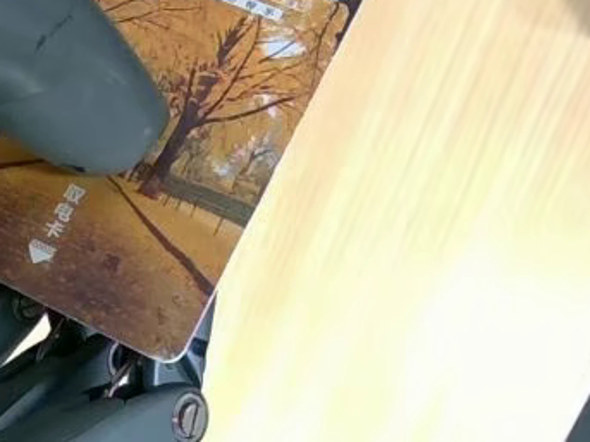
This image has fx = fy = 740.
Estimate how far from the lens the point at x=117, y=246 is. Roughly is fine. 12 cm
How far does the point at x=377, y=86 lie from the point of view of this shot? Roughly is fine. 27 cm
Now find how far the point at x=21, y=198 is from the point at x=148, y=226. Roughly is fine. 2 cm
